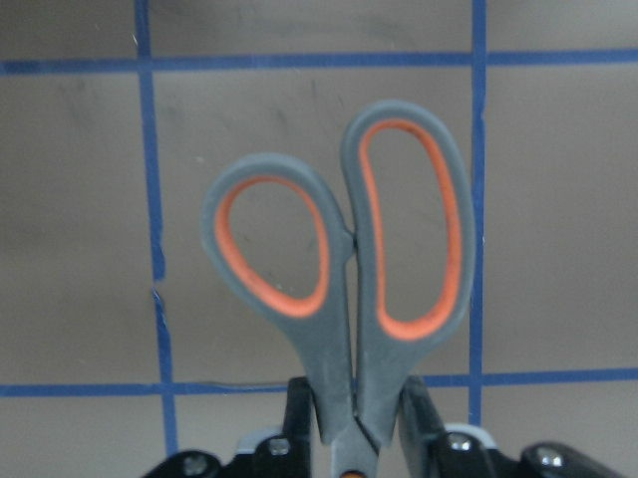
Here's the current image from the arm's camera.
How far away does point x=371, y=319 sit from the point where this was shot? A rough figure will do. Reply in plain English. Roughly 140 millimetres from the viewpoint.
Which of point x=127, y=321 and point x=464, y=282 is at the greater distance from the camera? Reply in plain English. My answer is point x=127, y=321.
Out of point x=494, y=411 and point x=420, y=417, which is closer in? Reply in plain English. That's point x=420, y=417.
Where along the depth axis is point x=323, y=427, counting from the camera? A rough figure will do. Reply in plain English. 149 millimetres, roughly.
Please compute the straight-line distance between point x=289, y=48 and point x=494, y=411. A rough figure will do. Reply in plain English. About 315 millimetres apart.
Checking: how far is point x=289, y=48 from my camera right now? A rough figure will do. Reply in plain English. Somewhere near 329 millimetres.
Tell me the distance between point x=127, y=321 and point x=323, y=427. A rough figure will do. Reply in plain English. Roughly 251 millimetres.
